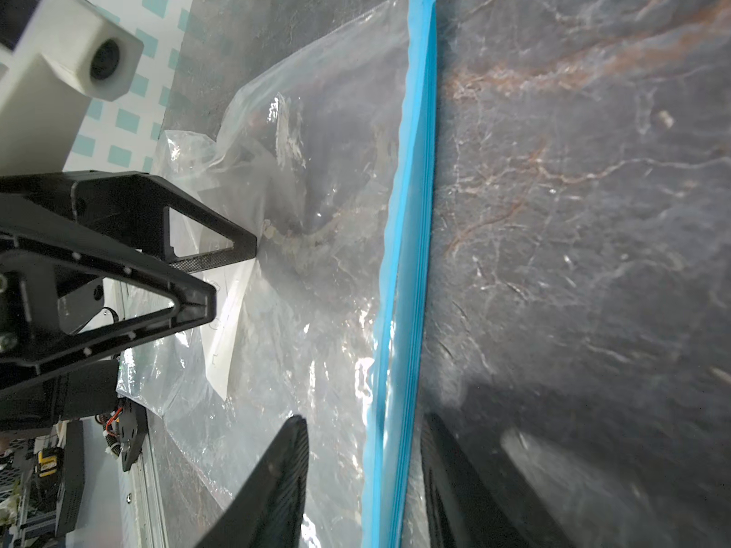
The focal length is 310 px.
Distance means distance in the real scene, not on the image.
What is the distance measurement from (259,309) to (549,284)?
0.546 ft

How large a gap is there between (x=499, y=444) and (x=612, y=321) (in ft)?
0.149

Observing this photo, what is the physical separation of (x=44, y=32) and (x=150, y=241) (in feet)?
0.366

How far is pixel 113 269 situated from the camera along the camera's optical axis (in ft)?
0.378

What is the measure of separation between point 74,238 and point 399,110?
0.133 metres

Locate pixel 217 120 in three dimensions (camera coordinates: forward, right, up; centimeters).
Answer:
(29.9, -14.8, 14.3)

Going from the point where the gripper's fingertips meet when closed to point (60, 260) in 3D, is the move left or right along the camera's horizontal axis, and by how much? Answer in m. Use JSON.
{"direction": "left", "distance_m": 0.104}

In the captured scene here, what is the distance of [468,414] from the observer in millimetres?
101

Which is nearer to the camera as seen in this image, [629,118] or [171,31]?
[629,118]

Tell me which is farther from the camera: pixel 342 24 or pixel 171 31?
pixel 171 31

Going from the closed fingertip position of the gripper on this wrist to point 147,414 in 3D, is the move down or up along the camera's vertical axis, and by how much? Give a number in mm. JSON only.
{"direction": "down", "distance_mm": 101}

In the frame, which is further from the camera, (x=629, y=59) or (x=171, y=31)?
(x=171, y=31)

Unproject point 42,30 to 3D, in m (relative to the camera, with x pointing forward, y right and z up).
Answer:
(0.114, -0.125, 0.088)

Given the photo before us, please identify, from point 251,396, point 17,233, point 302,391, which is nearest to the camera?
point 17,233

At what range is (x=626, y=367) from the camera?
75 millimetres

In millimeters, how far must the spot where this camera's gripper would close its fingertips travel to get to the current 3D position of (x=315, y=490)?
72

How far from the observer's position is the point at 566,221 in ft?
0.284

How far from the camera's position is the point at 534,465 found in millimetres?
87

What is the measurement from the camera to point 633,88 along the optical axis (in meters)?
0.078

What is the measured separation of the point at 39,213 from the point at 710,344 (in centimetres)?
20.0

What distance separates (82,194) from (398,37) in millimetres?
169

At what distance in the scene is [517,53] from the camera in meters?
0.100

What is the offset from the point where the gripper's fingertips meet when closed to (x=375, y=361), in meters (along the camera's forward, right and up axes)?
(0.031, 0.005, 0.013)

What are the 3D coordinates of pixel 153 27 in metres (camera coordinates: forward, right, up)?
(0.479, -0.344, 0.375)

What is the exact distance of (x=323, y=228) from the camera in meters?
0.162

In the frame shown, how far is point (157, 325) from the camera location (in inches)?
5.03

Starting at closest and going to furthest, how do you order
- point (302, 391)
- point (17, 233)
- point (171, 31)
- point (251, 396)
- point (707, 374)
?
point (707, 374) → point (17, 233) → point (302, 391) → point (251, 396) → point (171, 31)
